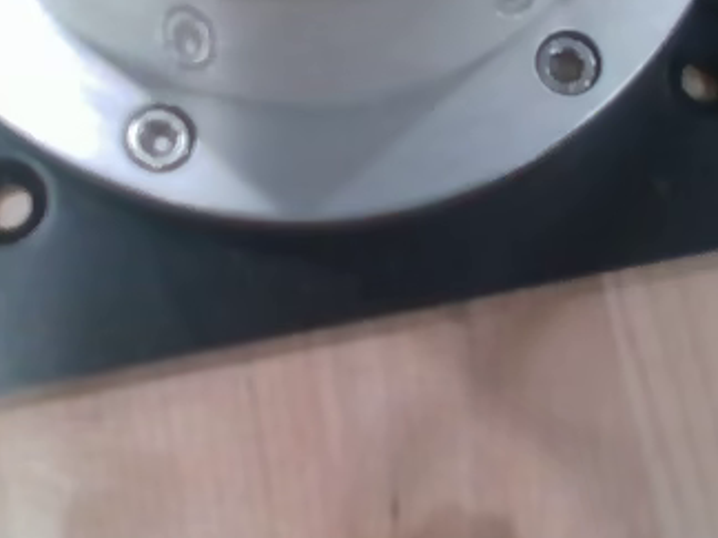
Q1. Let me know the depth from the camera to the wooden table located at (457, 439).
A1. 7.3 in.

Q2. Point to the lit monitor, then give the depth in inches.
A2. No lit monitor in view.

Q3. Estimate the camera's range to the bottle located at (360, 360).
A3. Bottle not visible.

